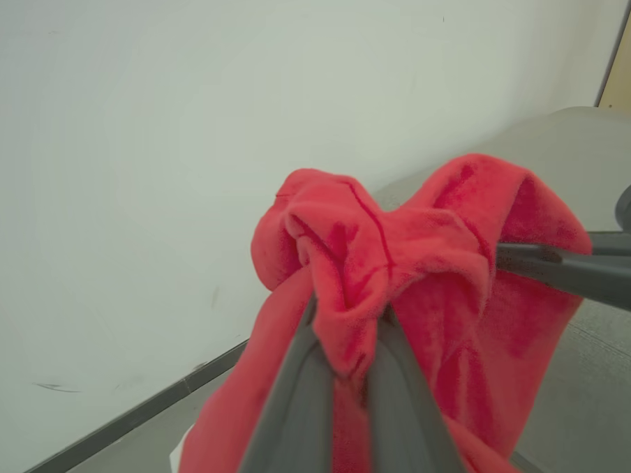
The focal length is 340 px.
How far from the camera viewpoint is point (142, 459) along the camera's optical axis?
1.837ft

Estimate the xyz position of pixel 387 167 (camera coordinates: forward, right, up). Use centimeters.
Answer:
(71.3, 15.3, 14.7)

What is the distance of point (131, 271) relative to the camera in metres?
0.488

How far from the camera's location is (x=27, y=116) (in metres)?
0.352

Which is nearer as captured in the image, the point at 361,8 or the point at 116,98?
the point at 116,98

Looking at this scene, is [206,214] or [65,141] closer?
[65,141]

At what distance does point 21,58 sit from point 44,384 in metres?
0.405

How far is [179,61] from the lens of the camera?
1.336 ft

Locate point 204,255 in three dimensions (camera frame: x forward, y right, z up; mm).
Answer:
(546, -170, -29)

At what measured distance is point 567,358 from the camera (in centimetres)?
32.7

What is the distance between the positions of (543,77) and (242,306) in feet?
3.648

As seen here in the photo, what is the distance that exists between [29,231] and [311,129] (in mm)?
388

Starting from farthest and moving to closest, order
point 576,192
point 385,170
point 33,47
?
1. point 385,170
2. point 576,192
3. point 33,47

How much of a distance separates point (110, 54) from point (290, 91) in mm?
228

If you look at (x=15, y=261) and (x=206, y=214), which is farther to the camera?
(x=206, y=214)

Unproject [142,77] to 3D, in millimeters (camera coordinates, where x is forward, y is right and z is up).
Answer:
(394, -196, 180)

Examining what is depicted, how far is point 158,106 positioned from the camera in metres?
0.417

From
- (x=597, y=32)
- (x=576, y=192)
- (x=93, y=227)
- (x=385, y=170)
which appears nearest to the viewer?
(x=93, y=227)

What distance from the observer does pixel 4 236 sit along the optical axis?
1.265 feet

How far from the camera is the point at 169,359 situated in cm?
59.2

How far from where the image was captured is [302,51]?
0.488 metres

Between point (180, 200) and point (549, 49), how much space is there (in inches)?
43.95

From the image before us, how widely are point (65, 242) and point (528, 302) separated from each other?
0.482 m
